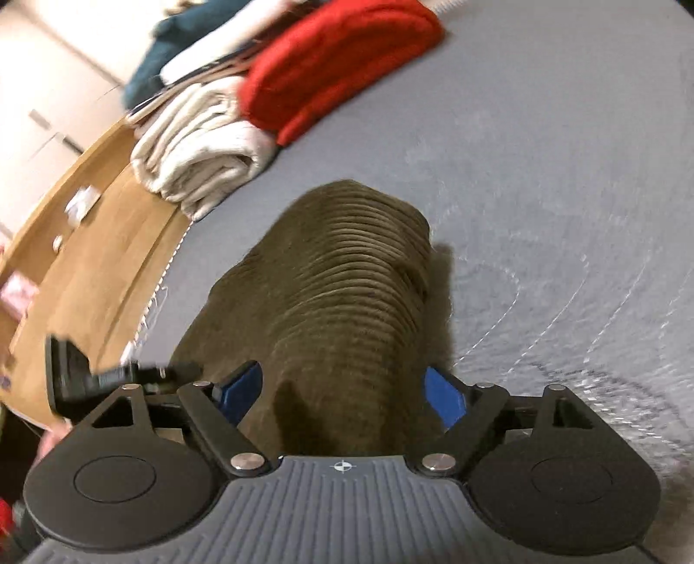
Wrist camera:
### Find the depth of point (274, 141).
86.5 centimetres

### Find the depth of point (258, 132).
82.4 centimetres

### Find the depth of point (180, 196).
105.8 centimetres

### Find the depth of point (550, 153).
24.2 centimetres

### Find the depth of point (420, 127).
43.0 centimetres

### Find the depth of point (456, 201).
30.1 centimetres

